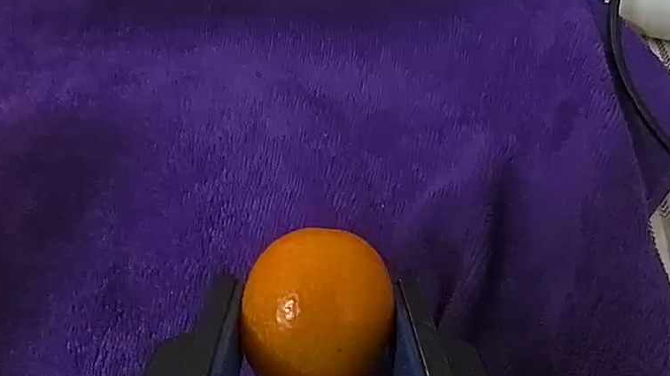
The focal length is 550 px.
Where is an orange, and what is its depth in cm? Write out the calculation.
Position in the image: (318, 298)
Edges: (241, 313), (393, 313)
Apparent size = 393 - 241 = 152 px
Actual size ≈ 3.0 cm
Distance = focal length * actual size / apparent size = 550 * 3.0 / 152 = 10.9 cm
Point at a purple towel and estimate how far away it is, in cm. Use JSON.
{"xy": [52, 150], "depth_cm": 18.6}
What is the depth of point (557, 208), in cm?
13.0
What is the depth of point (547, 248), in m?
0.127
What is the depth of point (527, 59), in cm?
16.4
